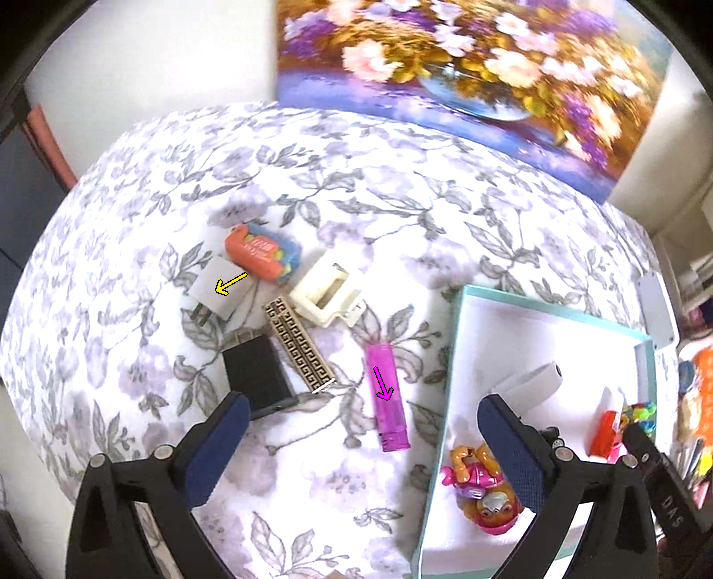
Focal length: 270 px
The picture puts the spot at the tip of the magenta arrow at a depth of 19cm.
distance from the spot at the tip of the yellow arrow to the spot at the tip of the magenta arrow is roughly 15cm
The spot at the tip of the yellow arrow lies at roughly 20cm from the camera.
